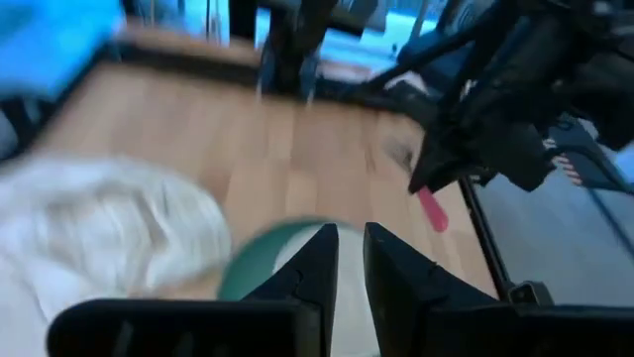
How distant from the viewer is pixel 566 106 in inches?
10.81

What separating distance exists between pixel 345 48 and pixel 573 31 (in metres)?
0.661

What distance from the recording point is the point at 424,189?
14.71 inches

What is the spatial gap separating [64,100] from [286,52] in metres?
0.393

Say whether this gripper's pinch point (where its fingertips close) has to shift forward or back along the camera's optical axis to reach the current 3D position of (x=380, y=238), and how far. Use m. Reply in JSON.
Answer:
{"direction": "back", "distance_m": 0.020}

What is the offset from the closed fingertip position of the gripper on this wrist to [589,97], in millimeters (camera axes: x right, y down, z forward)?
(211, -88, 150)

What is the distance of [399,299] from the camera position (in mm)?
69

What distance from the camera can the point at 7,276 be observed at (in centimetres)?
34.1

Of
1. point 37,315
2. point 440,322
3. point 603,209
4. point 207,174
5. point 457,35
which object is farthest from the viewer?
point 603,209

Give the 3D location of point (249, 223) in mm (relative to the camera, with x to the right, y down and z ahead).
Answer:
(-105, 62, 474)

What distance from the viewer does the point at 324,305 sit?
5.9cm

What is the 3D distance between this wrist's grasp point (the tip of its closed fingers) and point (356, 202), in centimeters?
43.1

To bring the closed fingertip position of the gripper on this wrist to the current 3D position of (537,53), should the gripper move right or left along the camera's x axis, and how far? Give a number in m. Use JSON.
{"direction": "right", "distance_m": 0.178}

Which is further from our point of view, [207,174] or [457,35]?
[457,35]

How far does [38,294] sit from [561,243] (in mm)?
1939

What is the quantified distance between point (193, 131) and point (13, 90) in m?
0.271

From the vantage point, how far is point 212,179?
1.675 ft

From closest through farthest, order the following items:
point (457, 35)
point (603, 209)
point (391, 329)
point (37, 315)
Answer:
1. point (391, 329)
2. point (37, 315)
3. point (457, 35)
4. point (603, 209)

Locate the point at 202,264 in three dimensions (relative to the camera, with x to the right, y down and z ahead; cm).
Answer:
(-14.7, 10.3, 39.9)

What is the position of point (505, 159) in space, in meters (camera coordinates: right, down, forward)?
(0.170, -0.021, 0.292)

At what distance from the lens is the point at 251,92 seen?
2.204 feet

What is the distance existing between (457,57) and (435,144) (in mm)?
437

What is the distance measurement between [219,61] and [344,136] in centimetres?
32.6

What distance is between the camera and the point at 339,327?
374 mm

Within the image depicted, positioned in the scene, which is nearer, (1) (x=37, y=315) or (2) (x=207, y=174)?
(1) (x=37, y=315)

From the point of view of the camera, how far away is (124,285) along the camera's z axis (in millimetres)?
354

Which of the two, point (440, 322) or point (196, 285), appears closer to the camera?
point (440, 322)
